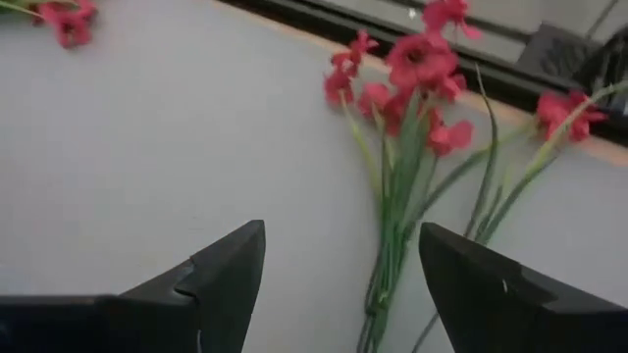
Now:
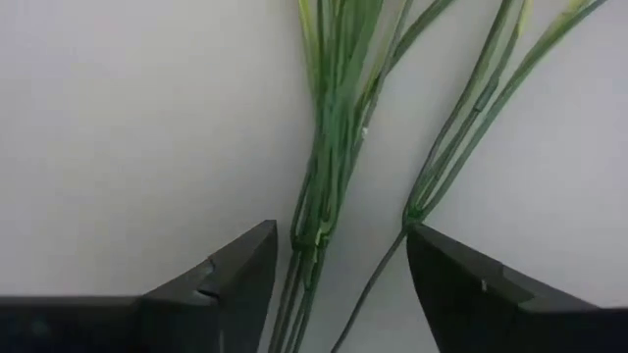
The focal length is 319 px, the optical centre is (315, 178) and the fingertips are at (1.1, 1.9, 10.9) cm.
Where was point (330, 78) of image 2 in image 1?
[389, 214]
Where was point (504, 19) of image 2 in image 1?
[489, 184]
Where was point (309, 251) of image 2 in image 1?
[377, 314]
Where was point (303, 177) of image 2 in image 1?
[371, 273]
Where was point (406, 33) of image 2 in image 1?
[428, 199]
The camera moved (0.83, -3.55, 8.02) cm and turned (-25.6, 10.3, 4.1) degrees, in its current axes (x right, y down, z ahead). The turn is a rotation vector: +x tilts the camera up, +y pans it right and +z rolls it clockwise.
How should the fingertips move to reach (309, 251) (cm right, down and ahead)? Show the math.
Match in image 1: (377, 314)
Lens distortion: small
Corrected for the turn = (377, 314) rotated by (25.6, -10.3, -4.1) degrees = (319, 160)
Shift in y = 160 - 251 = -91 px
Pixels from centre = 160 - 178 = -18 px
Depth = (focal length * move down - pixels from centre * move ahead) / shift = (319 * (-3.55) - (-18) * 8.02) / (-91) = (-1132.45 - (-144.36)) / (-91) = -988.09 / (-91) = 10.9 cm
Right of the camera = (x - centre x) * depth / focal length = (309 - 315) * 10.9 / 319 = -0.2 cm
Down from the camera = (y - centre y) * depth / focal length = (251 - 178) * 10.9 / 319 = 2.5 cm
Offset = (right, down, depth) - fingertips = (-0.2, 2.5, 10.9) - (1.1, 1.9, 10.9) = (-1.3, 0.6, 0.0) cm
If I closed now, would that point be between the fingertips? yes
